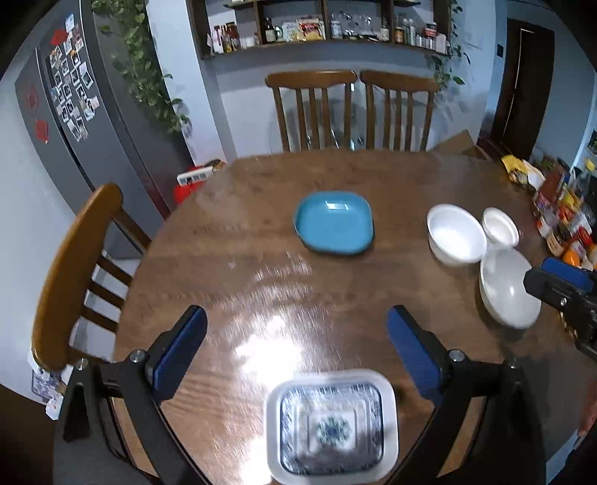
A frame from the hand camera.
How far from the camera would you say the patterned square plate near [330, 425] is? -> about 20.0 cm
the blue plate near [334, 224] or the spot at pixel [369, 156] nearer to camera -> the blue plate near [334, 224]
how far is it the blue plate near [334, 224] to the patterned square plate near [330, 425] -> about 31.5 cm
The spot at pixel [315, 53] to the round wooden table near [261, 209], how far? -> about 106.4 cm
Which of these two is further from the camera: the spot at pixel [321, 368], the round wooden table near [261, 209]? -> the round wooden table near [261, 209]
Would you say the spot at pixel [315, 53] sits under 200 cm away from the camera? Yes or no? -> yes
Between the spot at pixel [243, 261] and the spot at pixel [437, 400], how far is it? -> about 34.8 cm
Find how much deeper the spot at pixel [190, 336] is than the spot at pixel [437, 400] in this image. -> about 3.3 cm
